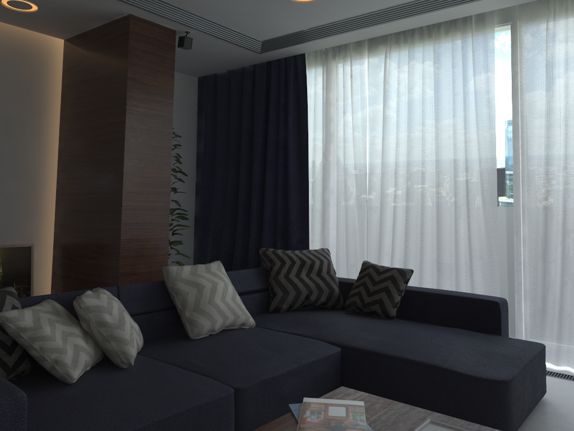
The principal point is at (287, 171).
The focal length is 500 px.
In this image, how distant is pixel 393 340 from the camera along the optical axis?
9.01ft

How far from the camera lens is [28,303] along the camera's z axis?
2.31 meters

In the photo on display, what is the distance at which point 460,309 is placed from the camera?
10.4ft

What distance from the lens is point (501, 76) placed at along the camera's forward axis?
152 inches

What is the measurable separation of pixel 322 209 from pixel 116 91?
2081 millimetres

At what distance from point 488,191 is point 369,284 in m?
1.18

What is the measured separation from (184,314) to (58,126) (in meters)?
2.72

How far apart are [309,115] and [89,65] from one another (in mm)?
2037

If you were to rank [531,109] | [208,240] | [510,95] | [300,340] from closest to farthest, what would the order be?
[300,340]
[531,109]
[510,95]
[208,240]

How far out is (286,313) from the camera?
342 centimetres

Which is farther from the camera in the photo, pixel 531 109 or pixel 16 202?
pixel 16 202

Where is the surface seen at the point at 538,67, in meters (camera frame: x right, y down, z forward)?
(1.81, -0.75, 3.56)

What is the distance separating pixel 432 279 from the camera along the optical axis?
4.01 m

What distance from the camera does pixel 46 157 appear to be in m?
4.51

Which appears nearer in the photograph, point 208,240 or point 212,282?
point 212,282

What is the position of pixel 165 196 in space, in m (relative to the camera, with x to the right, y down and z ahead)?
(-1.01, 0.21, 4.11)

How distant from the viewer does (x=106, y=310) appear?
7.41 feet

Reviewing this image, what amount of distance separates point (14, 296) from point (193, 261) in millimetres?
3497

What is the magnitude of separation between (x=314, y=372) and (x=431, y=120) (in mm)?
2423

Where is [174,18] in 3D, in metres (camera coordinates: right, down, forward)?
(-0.91, -1.22, 3.98)

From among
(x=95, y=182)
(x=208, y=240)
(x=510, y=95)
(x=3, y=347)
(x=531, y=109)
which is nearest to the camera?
(x=3, y=347)

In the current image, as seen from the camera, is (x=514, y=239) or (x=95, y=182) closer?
(x=514, y=239)

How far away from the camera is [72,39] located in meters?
4.45
